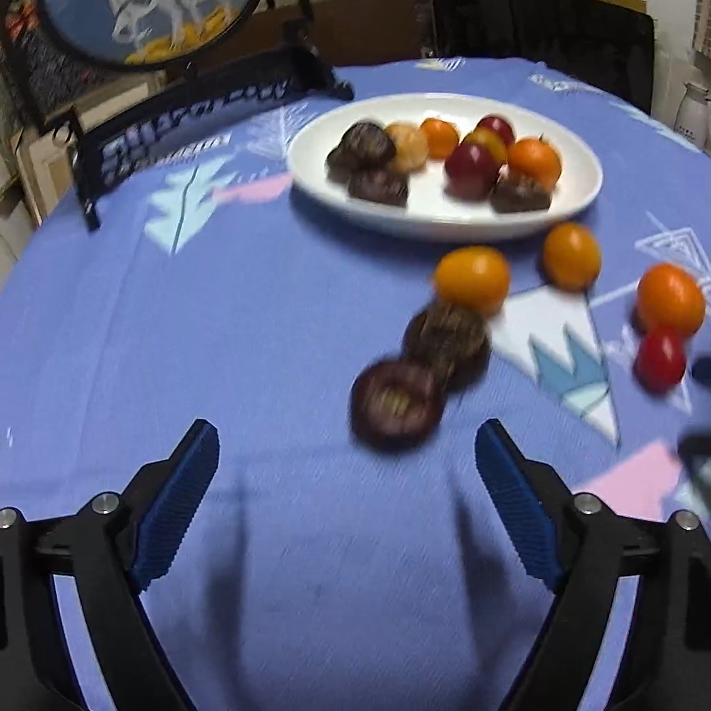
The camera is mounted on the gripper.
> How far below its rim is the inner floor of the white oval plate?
About 31 millimeters
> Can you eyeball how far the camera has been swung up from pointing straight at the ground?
About 36 degrees
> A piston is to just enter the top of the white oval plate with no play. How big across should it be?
About 238 millimeters
